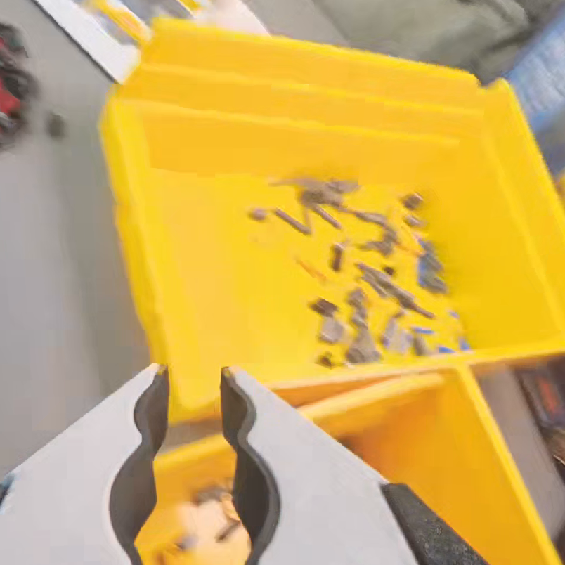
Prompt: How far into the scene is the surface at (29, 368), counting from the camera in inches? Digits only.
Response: 12.0

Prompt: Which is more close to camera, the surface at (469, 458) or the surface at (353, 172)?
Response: surface at (469, 458)

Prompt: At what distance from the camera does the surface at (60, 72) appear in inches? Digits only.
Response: 16.8

